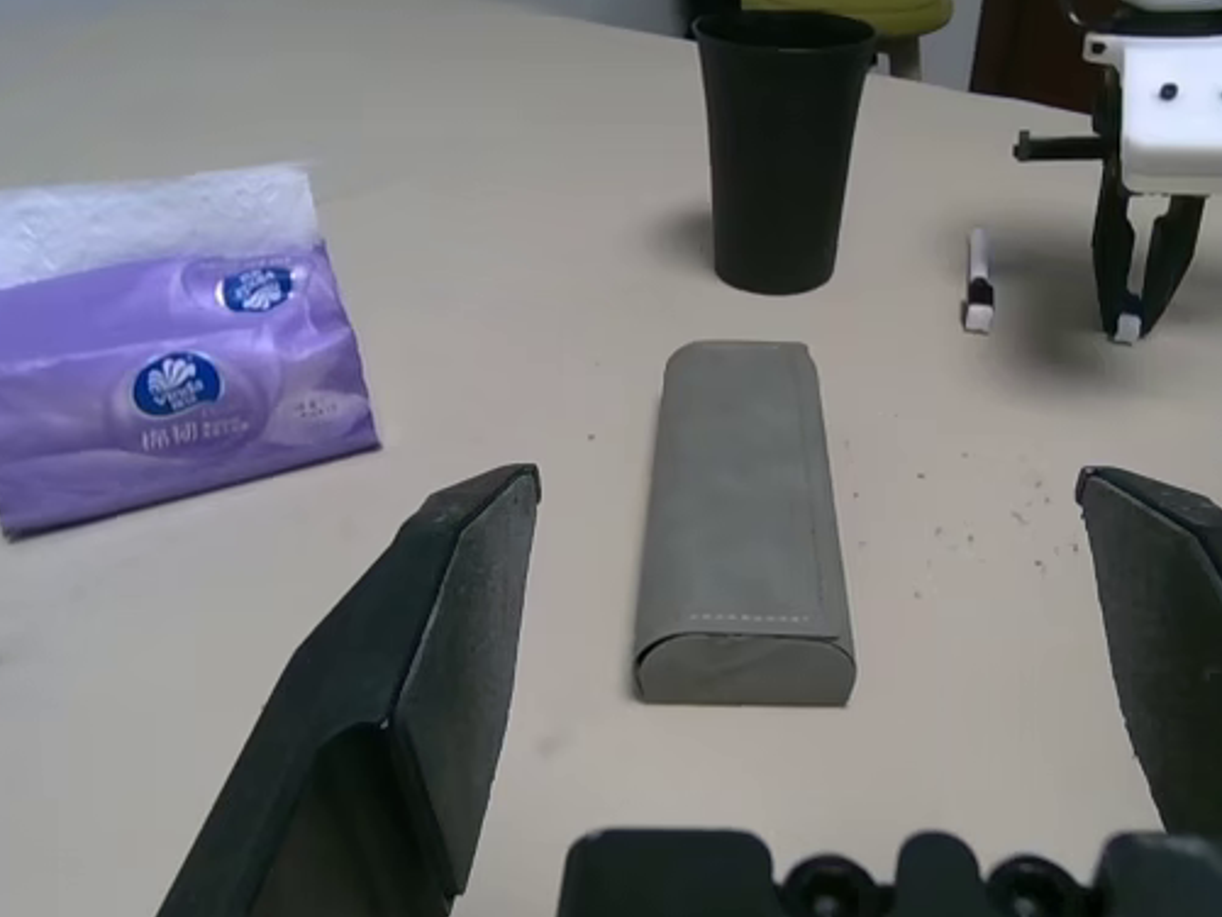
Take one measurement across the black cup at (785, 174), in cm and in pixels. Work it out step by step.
Physical span ≈ 13.3 cm
Edges: (785, 13), (785, 293)
Span in the image = 293 - 13 = 280 px
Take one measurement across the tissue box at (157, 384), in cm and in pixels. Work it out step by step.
Physical span ≈ 7.8 cm
Edges: (132, 263), (180, 495)
Span in the image = √((180 - 132)² + (495 - 263)²) = 237 px
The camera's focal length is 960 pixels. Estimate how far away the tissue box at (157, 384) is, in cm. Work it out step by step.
Depth = focal length · physical span / span in the image = 960 · 7.8 / 237 = 31.6 cm
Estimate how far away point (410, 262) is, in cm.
48.5
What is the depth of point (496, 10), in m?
1.003
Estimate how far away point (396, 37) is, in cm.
88.4
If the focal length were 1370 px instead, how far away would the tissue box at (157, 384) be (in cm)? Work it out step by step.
Depth = focal length · physical span / span in the image = 1370 · 7.8 / 237 = 45.1 cm
